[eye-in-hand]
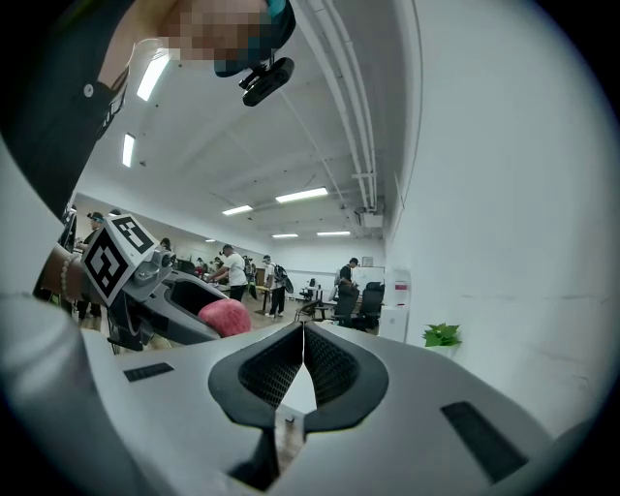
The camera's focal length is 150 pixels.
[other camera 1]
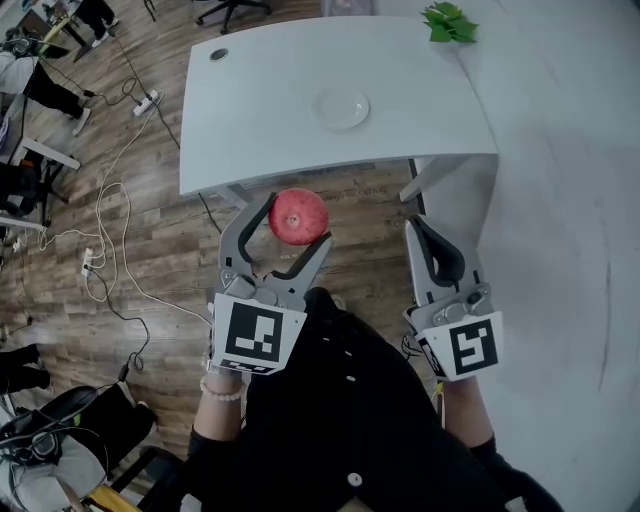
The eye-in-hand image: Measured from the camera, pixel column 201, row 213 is 4.34 meters away.
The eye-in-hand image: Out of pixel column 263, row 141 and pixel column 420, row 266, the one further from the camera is pixel column 263, row 141.
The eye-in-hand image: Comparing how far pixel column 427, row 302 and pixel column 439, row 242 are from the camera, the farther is pixel column 427, row 302.
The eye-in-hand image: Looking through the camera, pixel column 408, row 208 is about 1.53 meters away.
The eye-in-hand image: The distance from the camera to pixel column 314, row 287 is 5.00 meters.
